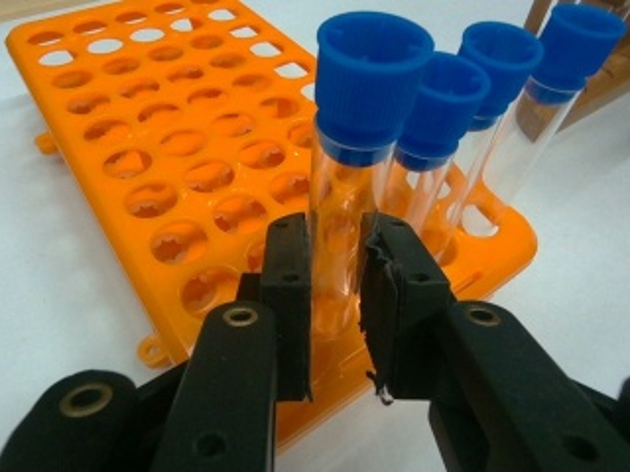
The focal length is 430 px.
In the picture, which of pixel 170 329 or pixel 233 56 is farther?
pixel 233 56

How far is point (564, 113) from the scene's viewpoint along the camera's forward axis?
113mm

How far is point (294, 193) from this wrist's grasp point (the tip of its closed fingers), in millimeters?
49

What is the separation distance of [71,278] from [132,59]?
108mm

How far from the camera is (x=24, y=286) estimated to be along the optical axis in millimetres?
175

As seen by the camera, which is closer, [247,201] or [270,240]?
[270,240]

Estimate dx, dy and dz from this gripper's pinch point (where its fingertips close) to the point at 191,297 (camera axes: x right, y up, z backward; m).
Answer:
(-0.041, -0.016, -0.014)

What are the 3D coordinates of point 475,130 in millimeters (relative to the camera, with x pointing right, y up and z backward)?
(36, 24, -99)

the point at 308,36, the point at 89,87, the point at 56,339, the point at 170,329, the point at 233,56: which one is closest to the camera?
the point at 170,329

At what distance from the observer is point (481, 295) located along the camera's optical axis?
0.450 ft

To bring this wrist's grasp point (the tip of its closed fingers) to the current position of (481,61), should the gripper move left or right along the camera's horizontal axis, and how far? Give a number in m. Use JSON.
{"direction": "right", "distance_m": 0.028}

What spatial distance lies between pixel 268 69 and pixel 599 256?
18.0 centimetres

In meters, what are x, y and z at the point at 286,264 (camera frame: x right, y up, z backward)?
(-0.006, -0.006, -0.082)

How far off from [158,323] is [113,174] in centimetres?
6.7

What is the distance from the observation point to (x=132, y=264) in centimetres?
12.9

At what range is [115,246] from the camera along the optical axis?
5.33 inches

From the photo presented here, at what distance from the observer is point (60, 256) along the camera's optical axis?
0.19 metres

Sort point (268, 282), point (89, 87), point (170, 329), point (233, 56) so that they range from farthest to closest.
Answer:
point (233, 56) → point (89, 87) → point (170, 329) → point (268, 282)

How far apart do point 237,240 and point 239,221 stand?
0.01m

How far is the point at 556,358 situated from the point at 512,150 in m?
0.10

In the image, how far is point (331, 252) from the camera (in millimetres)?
82

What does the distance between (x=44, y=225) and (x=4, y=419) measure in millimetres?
90

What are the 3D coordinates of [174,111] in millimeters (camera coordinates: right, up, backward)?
(-61, 54, -182)

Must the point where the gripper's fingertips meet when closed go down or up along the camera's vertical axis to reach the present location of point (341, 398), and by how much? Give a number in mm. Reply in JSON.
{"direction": "down", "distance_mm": 35}

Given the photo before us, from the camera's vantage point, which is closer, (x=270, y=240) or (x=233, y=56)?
(x=270, y=240)

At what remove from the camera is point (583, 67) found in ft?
0.33

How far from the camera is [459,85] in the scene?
0.07m
